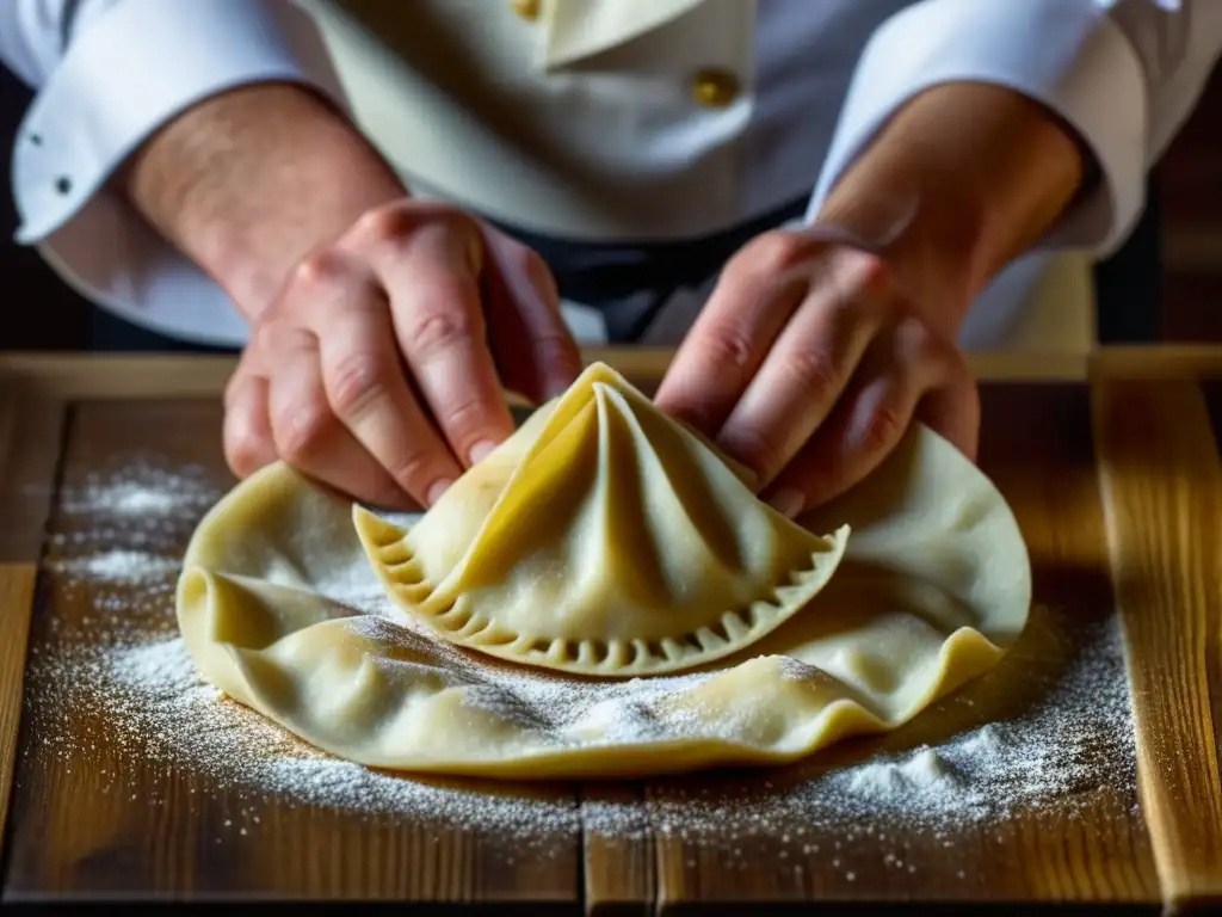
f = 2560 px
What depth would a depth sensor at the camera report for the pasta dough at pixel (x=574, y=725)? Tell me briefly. From the viewpoint of this photo, the pasta dough at pixel (x=574, y=725) is 30.7 in away.
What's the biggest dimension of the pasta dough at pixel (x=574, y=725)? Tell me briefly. The maximum extent of the pasta dough at pixel (x=574, y=725) is roughly 10.2 in.
